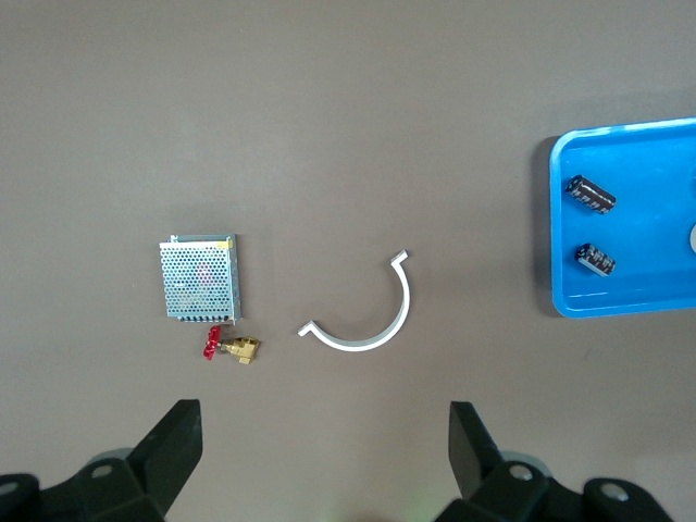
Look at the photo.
The tray near (609, 306) appears at a camera distance of sixty-one centimetres.
Between point (177, 483) and point (376, 153), the more distant from the lens is point (376, 153).
The Euclidean distance from point (77, 127) to point (382, 236) measures forty-seven centimetres.
The camera sees point (382, 236) at a depth of sixty-two centimetres.
